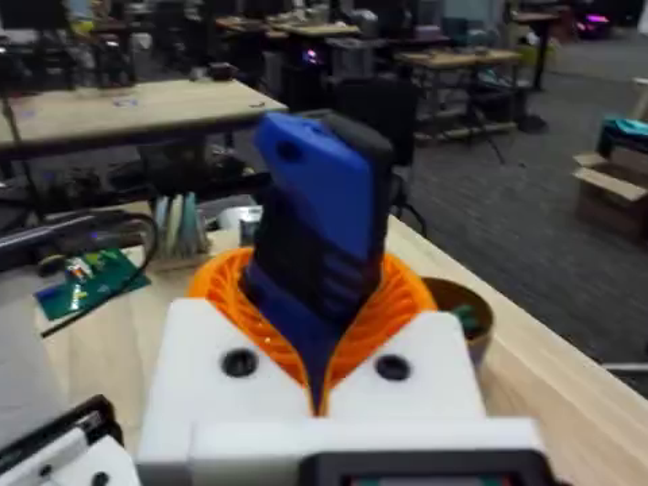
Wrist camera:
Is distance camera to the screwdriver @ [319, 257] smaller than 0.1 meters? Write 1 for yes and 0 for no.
0
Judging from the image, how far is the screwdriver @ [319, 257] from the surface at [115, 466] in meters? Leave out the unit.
0.25
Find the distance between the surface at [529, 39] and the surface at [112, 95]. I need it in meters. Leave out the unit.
4.61
